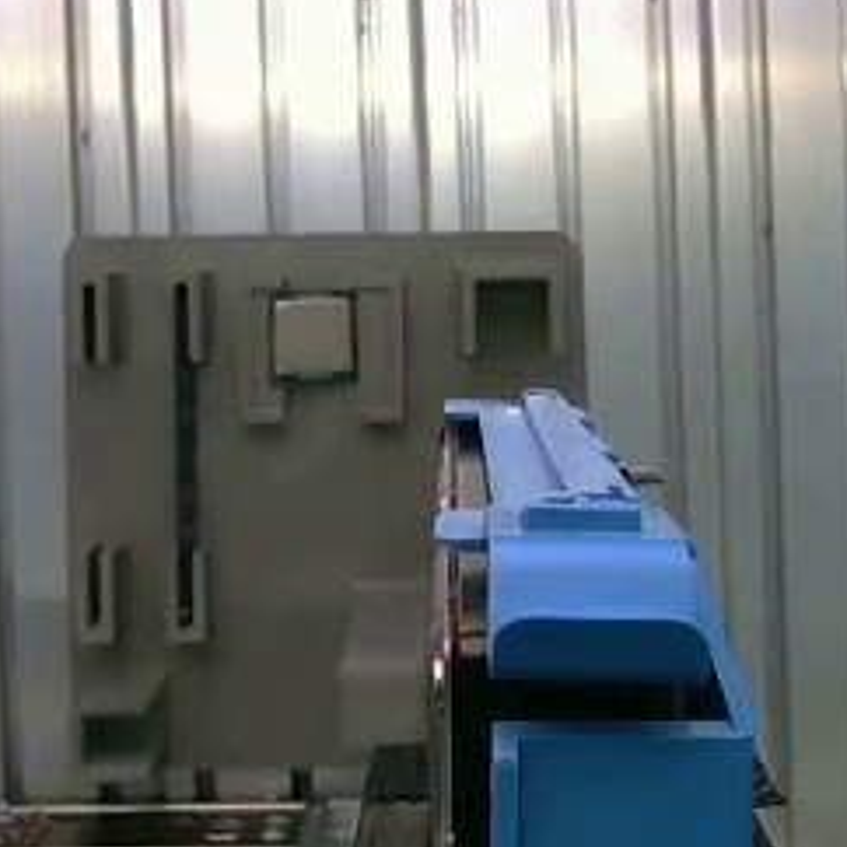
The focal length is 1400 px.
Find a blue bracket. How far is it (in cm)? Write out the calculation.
Position in the image: (617, 810)
Edge pixels: (492, 740), (749, 714)
Span in pixels = √((749 - 492)² + (740 - 714)²) = 258 px
Real span ≈ 2.1 cm
Distance = focal length · real span / span in pixels = 1400 · 2.1 / 258 = 11.4 cm
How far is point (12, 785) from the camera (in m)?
0.57
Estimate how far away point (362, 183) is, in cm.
57.2
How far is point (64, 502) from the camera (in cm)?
57.2
